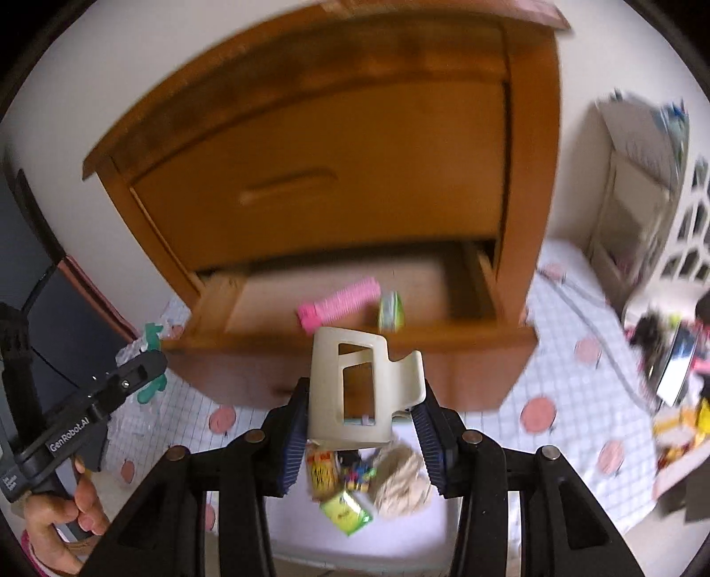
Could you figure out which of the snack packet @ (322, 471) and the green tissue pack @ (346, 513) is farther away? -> That's the snack packet.
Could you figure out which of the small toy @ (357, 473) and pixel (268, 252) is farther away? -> That's the small toy @ (357, 473).
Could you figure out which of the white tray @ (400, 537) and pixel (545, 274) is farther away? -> That's pixel (545, 274).
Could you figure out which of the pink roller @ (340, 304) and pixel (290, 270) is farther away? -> That's pixel (290, 270).
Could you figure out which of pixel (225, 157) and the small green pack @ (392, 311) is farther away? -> That's the small green pack @ (392, 311).
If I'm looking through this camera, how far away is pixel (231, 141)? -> It's about 0.179 m away.
